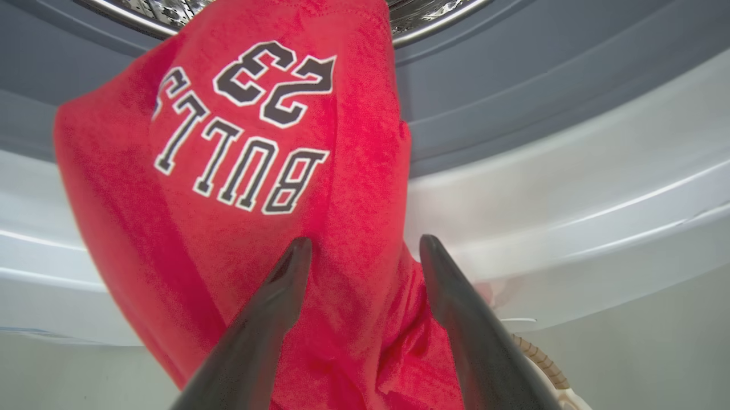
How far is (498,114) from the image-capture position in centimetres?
9.4

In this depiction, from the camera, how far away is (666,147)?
0.11 m

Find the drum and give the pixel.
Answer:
[421,11]

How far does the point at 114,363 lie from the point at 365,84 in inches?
17.41

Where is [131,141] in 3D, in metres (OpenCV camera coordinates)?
(-0.074, -0.018, 0.086)

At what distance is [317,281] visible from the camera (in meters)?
0.10

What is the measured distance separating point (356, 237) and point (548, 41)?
0.10 meters

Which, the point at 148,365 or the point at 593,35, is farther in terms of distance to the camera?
the point at 148,365

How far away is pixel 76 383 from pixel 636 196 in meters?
0.54

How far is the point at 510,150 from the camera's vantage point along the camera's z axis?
0.11 m

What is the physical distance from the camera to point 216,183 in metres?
0.09

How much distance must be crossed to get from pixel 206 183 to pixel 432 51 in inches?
4.27

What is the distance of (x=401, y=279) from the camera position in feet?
0.39

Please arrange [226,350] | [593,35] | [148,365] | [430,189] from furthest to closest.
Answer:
[148,365] → [430,189] → [593,35] → [226,350]

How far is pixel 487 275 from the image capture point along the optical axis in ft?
0.56

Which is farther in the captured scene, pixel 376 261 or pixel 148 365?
pixel 148 365

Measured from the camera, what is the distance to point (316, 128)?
0.303 ft

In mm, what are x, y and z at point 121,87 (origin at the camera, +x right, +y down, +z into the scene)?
(-81, -36, 88)
